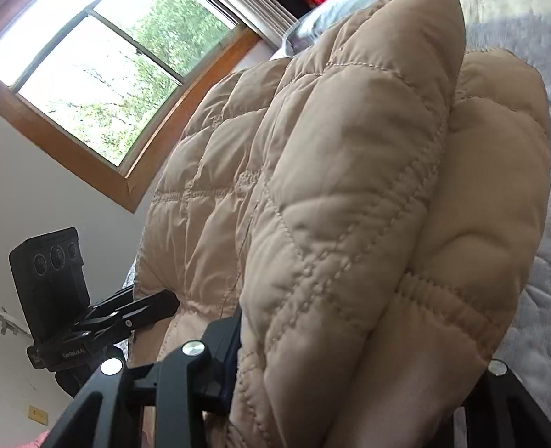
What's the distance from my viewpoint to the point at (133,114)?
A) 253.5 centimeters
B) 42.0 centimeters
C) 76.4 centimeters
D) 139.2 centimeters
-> D
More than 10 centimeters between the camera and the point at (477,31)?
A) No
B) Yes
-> B
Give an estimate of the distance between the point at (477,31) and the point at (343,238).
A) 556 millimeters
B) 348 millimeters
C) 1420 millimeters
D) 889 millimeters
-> B
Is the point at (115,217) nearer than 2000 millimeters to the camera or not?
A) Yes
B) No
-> A
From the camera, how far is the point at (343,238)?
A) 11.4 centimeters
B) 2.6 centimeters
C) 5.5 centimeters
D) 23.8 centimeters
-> C
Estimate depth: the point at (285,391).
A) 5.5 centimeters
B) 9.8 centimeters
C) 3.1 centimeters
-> A
